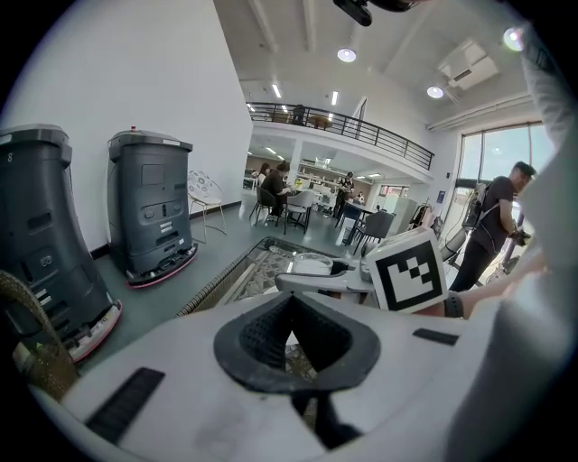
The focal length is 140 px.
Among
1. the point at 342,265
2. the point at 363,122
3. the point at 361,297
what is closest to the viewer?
the point at 361,297

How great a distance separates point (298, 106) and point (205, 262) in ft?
18.243

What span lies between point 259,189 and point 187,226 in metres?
1.359

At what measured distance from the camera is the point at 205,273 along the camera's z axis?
0.992 meters

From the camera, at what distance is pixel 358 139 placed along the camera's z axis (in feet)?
13.486

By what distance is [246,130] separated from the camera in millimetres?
2510

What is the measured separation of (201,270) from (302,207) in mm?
1706

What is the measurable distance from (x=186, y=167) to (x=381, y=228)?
229.5 cm

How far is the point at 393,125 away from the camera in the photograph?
374.2cm

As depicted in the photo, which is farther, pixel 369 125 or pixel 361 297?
pixel 369 125

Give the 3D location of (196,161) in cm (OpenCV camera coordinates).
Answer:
(-129.7, -91.4, 155.1)

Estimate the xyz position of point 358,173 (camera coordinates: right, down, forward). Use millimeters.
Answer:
(3451, -2737, 6281)

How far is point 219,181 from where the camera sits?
2.245 m

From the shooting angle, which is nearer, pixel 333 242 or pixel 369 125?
pixel 333 242

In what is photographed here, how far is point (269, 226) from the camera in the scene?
2.373 m

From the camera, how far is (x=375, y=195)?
21.280 ft

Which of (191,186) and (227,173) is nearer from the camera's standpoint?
(191,186)

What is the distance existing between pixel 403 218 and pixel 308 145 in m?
4.846

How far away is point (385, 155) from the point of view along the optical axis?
388.6 cm

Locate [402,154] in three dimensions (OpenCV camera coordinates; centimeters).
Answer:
(424.0, -275.3, 393.4)

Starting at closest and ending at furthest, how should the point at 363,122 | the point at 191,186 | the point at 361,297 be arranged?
the point at 361,297, the point at 191,186, the point at 363,122

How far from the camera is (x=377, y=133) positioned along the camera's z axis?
12.637 ft

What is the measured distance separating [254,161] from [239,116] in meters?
5.759
